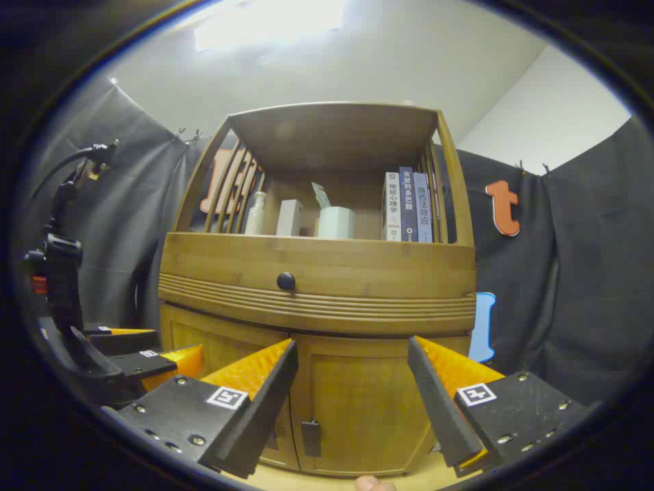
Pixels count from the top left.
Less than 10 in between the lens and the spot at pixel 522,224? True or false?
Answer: False.
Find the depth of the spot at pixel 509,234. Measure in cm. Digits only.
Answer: 78.8
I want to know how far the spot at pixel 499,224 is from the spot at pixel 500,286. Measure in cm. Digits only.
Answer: 35.0
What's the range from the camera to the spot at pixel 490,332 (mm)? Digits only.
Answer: 688
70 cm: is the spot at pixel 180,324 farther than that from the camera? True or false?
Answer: False.
